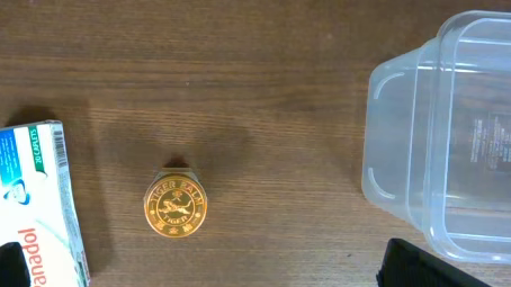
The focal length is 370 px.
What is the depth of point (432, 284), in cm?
7.4
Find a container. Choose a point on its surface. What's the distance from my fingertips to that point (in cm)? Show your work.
Where the fingertips would meet: pixel (205, 260), depth ≈ 9.5 cm
Container: pixel (466, 163), depth ≈ 29.5 cm
Ahead = object depth - fingertip depth = 29.5 - 9.5 = 20.0 cm
Right of the fingertips ≈ 21.1 cm
Down from the fingertips ≈ -0.8 cm
Total distance = sqrt(ahead^2 + right^2 + down^2) = sqrt(20.0^2 + 21.1^2 + (-0.8)^2) = 29.1 cm
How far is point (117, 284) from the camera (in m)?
0.275
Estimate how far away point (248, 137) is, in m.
0.282
